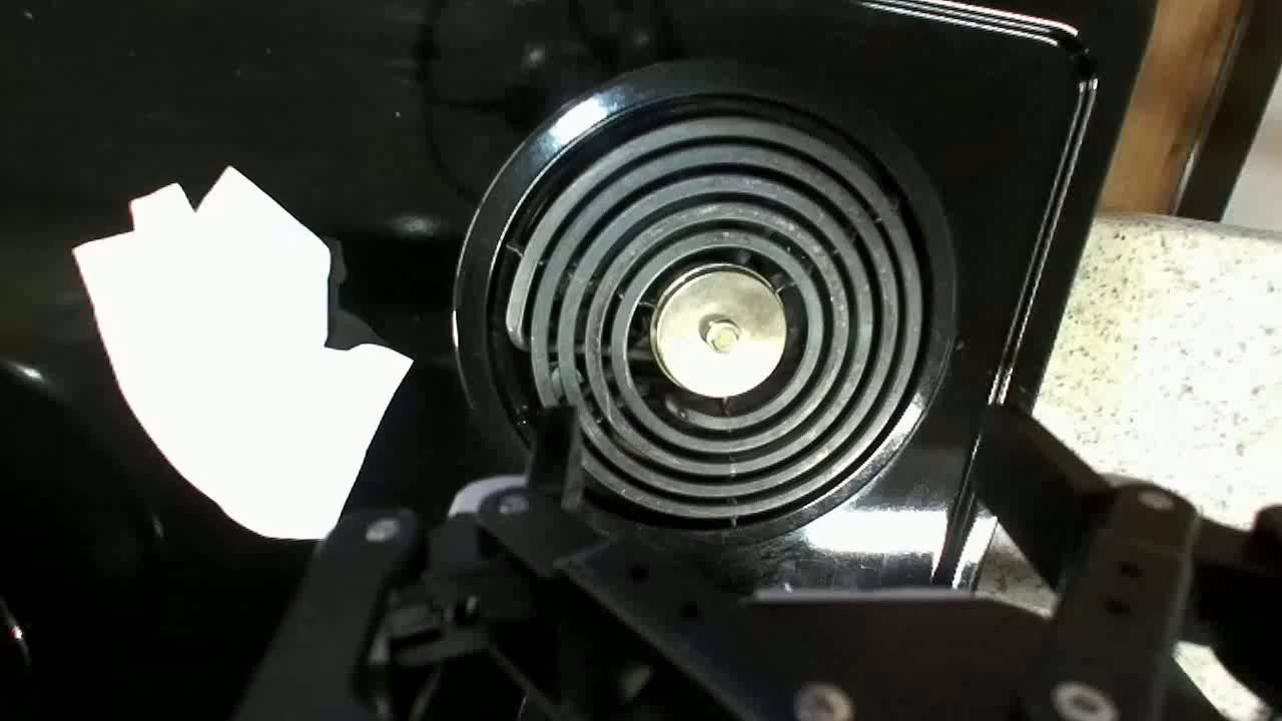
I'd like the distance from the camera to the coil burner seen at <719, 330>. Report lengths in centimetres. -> 33.0 cm.
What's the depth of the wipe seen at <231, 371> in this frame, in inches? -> 12.9 in.
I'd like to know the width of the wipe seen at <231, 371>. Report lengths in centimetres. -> 10.5 cm.
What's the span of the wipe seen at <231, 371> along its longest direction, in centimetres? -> 15.3 cm.
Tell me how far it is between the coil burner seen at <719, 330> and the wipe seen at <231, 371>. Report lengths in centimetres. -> 21.8 cm.
